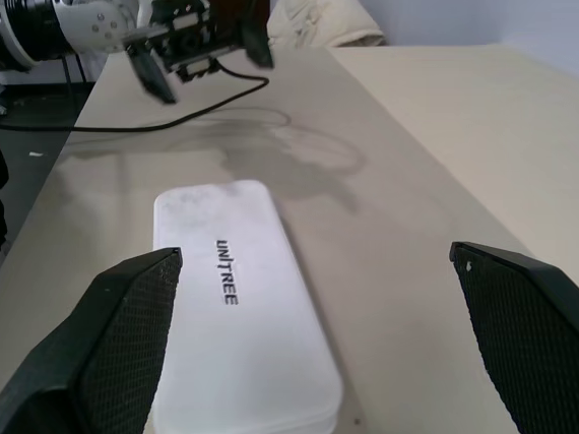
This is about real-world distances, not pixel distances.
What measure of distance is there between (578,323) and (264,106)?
1.511 feet

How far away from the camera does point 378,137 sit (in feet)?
1.451

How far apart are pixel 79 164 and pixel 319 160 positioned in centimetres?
23.1

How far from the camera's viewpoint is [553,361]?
66 mm

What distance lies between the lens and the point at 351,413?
0.194 m

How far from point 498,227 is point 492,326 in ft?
0.890

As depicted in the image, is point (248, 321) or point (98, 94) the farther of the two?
point (98, 94)

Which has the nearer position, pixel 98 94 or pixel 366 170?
pixel 366 170

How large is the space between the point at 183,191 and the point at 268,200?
6.8cm

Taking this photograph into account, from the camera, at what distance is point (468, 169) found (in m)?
0.396

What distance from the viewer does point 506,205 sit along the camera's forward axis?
34.8 centimetres

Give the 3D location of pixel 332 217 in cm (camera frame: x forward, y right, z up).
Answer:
(32.5, 3.5, 0.0)

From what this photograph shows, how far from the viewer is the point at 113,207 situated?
326mm

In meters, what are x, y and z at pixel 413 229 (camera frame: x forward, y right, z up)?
(0.316, 0.098, -0.010)

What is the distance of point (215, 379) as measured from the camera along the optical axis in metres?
0.194

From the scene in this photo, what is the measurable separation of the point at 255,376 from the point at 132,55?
0.252 meters

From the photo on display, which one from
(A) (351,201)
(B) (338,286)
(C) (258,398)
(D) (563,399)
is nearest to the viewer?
(D) (563,399)

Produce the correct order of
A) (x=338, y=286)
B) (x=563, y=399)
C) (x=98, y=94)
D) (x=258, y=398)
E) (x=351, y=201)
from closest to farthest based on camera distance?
(x=563, y=399) → (x=258, y=398) → (x=338, y=286) → (x=351, y=201) → (x=98, y=94)

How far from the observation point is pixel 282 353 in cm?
20.5

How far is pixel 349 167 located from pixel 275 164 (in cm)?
7.2

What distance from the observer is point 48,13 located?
338mm

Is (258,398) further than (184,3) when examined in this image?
No

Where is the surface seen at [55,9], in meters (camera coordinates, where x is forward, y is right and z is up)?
(0.336, -0.198, 0.176)
